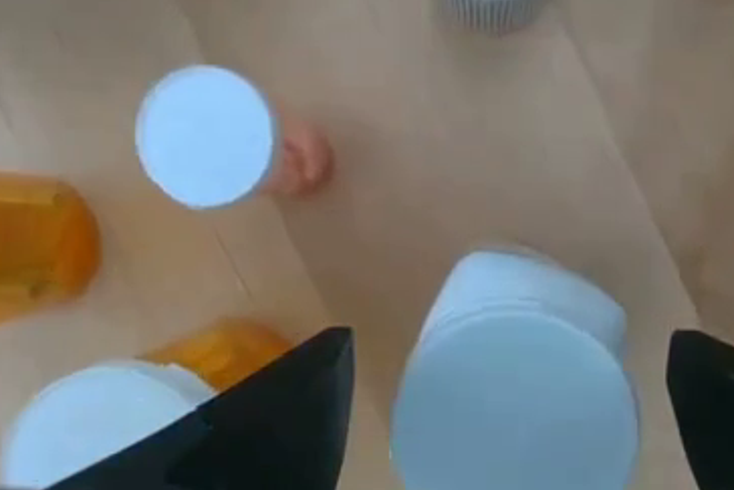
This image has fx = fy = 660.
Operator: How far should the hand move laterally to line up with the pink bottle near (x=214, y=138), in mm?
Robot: Left by 55 mm.
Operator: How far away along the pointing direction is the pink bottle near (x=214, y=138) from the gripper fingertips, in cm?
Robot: 2.5 cm.
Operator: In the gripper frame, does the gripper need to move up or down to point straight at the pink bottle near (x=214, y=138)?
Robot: Up.
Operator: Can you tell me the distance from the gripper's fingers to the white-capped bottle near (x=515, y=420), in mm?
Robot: 15 mm.
